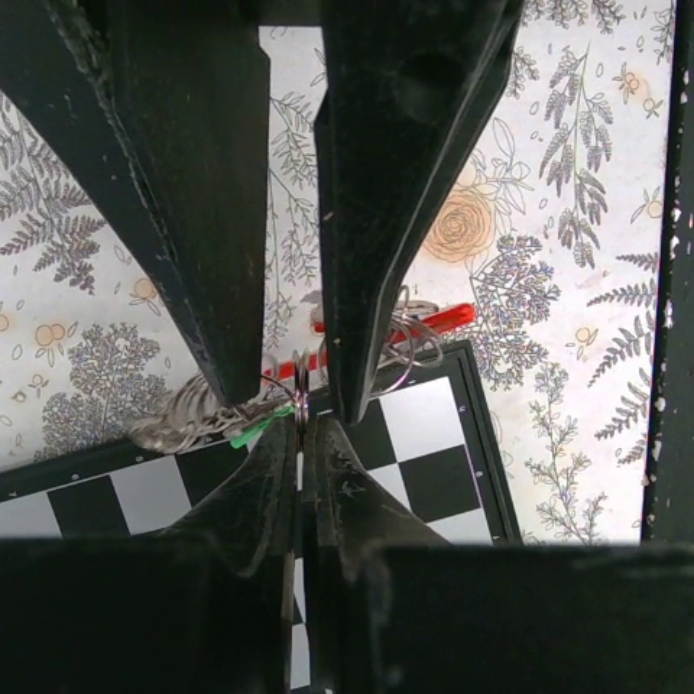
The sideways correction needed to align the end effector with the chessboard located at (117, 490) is 10.2 centimetres left.
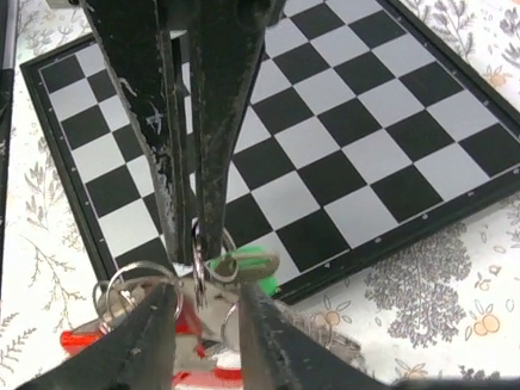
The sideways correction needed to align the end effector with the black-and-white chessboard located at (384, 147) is 12.6 centimetres right.
